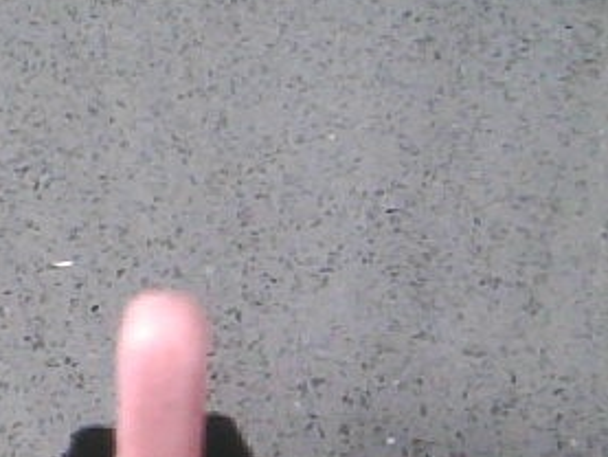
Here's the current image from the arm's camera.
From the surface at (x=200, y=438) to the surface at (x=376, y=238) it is 245mm.
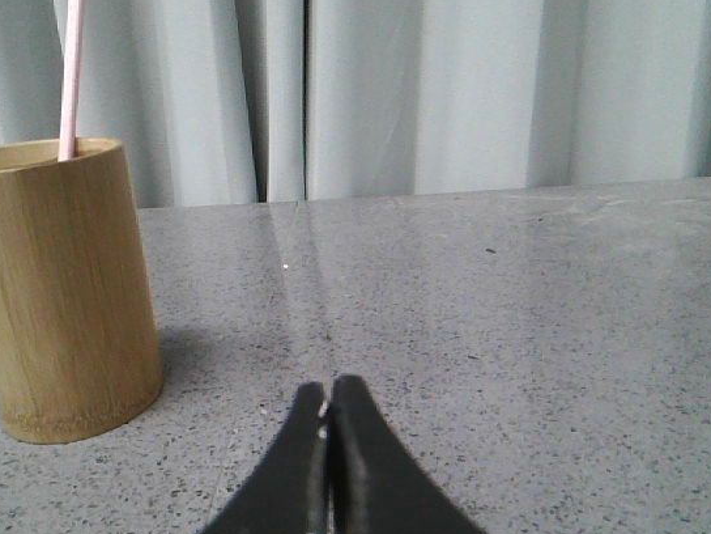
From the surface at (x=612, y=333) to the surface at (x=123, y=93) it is 536mm.
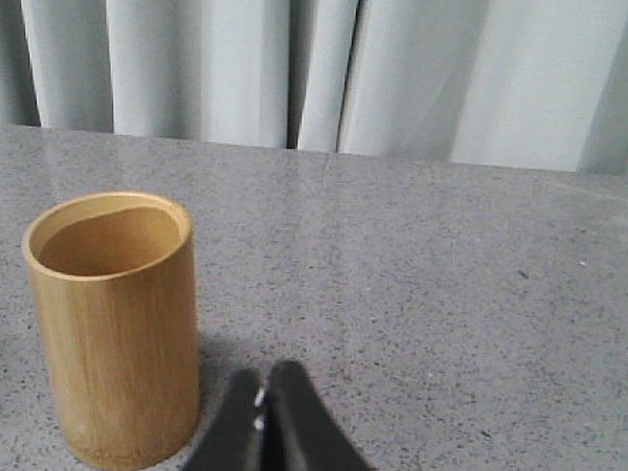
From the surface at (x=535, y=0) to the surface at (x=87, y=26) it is 440mm.
